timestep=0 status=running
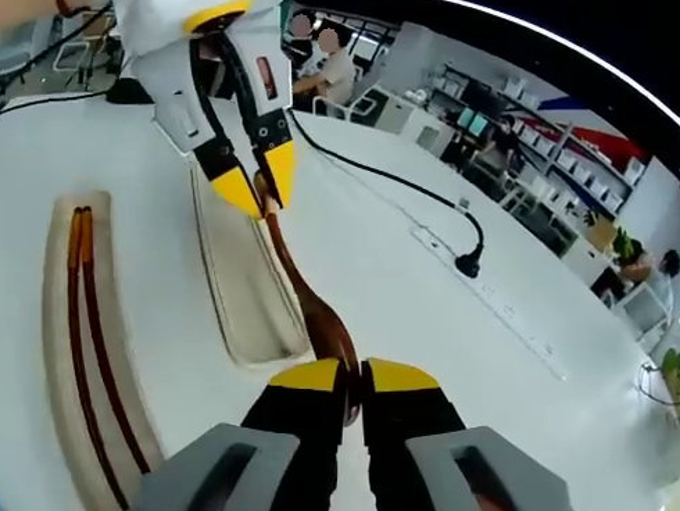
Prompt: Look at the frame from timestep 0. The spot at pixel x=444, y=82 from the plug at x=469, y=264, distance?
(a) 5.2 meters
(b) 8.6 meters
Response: (a) 5.2 meters

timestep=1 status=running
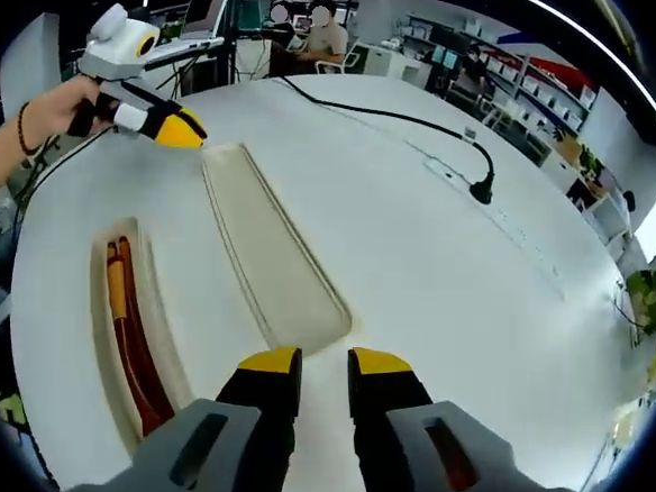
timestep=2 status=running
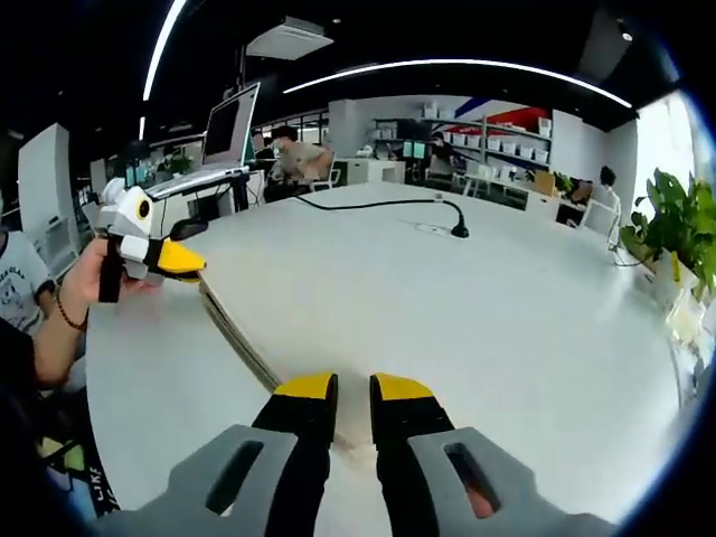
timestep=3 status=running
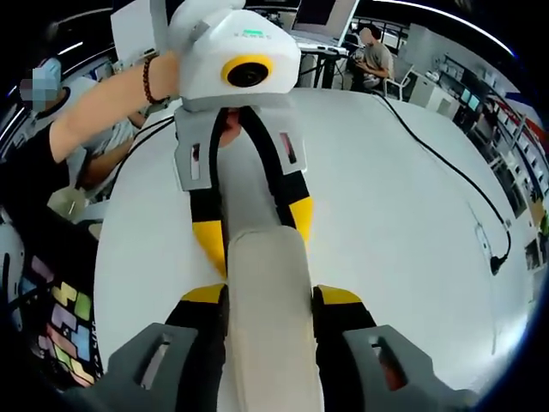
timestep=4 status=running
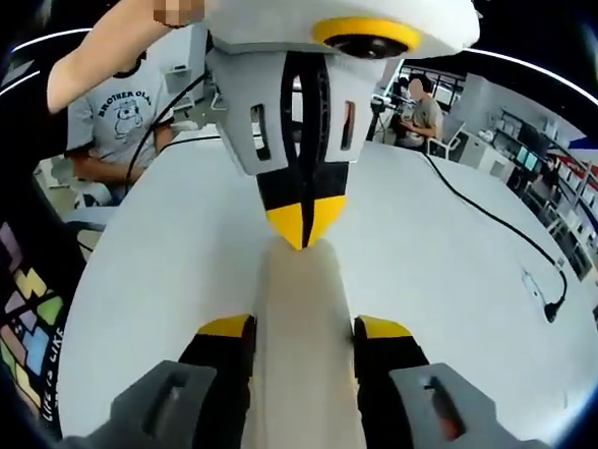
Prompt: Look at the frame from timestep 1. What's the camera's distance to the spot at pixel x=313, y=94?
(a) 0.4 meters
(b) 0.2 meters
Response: (a) 0.4 meters

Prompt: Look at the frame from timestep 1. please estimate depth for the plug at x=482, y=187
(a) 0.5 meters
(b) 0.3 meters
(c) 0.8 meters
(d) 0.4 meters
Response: (b) 0.3 meters

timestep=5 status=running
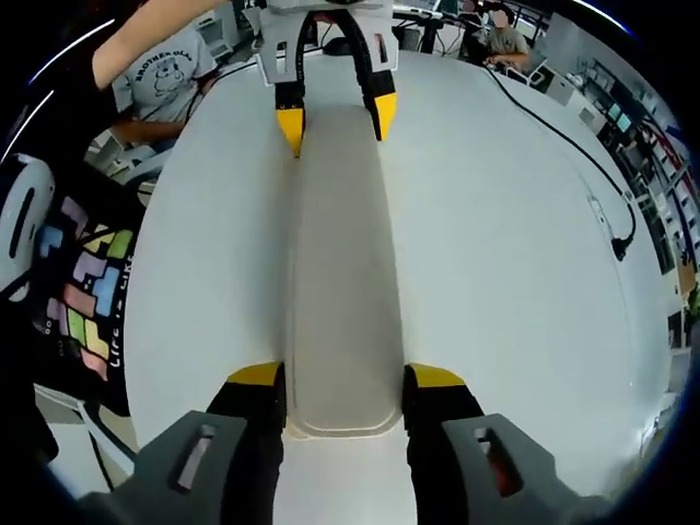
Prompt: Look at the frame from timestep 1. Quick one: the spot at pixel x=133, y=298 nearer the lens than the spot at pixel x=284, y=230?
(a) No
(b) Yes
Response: (b) Yes

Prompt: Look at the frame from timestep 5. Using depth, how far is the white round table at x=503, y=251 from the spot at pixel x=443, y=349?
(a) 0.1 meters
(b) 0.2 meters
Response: (a) 0.1 meters

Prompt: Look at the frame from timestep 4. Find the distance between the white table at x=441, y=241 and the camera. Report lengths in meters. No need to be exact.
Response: 0.2 meters

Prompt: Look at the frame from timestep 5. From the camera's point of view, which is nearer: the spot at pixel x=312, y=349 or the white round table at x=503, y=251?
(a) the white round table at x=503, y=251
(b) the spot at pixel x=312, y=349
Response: (b) the spot at pixel x=312, y=349

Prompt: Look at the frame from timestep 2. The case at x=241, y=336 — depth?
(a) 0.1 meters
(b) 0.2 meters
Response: (b) 0.2 meters

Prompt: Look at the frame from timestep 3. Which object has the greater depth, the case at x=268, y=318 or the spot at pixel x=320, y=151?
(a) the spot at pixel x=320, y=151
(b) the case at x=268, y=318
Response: (a) the spot at pixel x=320, y=151

